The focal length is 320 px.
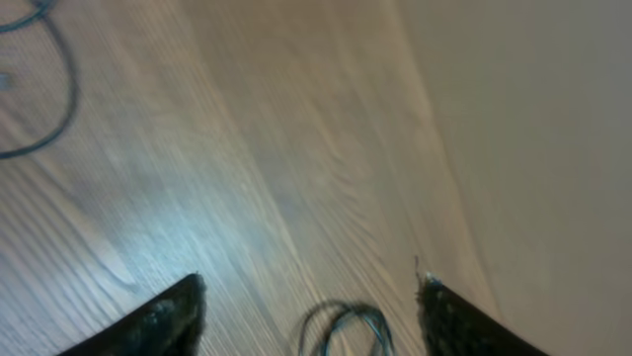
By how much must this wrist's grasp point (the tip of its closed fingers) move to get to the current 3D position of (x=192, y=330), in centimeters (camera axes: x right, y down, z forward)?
(-3.3, 0.7, -1.0)

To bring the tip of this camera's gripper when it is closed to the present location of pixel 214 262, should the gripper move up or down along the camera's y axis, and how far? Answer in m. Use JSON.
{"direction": "down", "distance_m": 0.055}

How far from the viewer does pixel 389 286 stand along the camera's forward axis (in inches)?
19.79

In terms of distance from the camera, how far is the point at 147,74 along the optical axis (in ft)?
1.01

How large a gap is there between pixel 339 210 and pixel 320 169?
0.210ft

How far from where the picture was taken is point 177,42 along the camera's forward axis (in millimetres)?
325

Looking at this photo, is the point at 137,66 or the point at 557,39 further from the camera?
the point at 557,39

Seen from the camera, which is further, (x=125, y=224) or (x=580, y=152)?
(x=580, y=152)

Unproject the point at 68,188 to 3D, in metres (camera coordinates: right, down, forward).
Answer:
(-0.208, 0.008, 0.266)

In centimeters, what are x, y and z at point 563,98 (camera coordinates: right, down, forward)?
(35.6, -11.6, 45.9)

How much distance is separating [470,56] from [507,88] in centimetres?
7.6

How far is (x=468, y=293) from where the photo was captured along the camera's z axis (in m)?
0.65

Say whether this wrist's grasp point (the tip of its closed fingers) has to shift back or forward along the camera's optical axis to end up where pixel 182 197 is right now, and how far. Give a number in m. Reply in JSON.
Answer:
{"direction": "forward", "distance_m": 0.225}

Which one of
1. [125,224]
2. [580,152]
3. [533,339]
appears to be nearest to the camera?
[125,224]

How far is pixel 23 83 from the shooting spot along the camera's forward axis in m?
0.25

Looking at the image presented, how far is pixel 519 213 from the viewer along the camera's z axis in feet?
1.92

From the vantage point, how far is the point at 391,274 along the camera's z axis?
0.51 metres

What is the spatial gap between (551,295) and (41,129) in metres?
0.82

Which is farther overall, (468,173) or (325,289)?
(468,173)

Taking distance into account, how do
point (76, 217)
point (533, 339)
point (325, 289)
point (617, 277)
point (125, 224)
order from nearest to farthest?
1. point (76, 217)
2. point (125, 224)
3. point (325, 289)
4. point (617, 277)
5. point (533, 339)

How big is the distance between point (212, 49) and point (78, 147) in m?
0.16

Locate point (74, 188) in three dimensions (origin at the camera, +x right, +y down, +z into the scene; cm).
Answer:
(-20.5, 0.8, 26.9)

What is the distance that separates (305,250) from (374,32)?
14.05 inches

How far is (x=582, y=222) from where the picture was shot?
1.707 feet

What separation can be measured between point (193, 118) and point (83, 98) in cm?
9.3

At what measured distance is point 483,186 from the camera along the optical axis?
0.61 m

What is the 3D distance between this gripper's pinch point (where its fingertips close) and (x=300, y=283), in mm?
322
